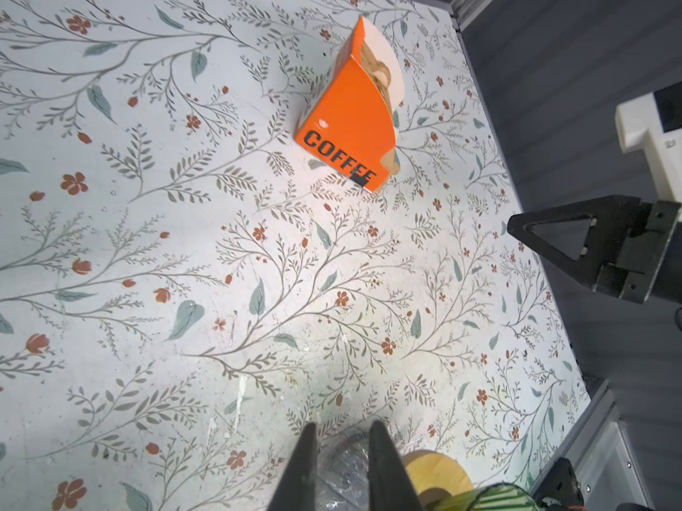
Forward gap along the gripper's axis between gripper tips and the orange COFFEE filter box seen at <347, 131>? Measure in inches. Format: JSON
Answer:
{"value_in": 10.9}
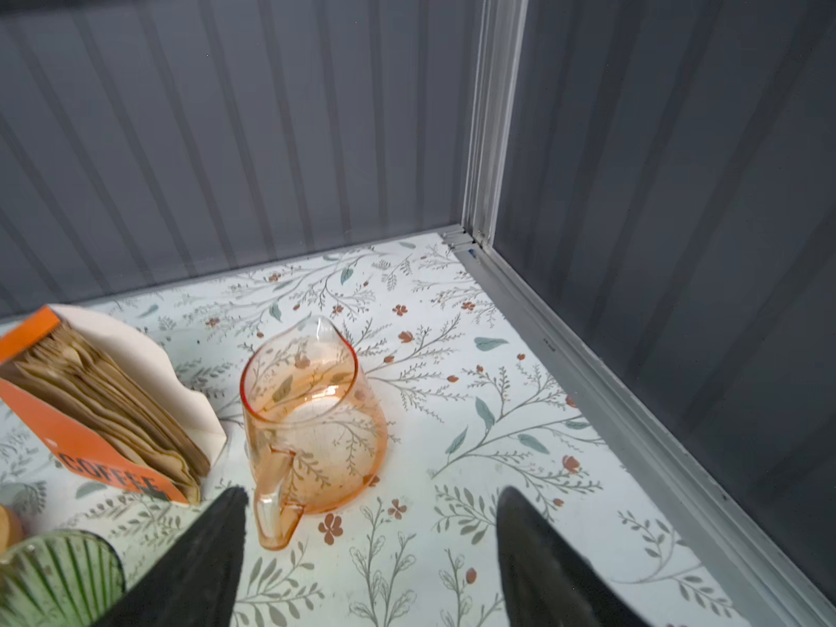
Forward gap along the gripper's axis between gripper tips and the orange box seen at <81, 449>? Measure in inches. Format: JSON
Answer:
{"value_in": 4.4}
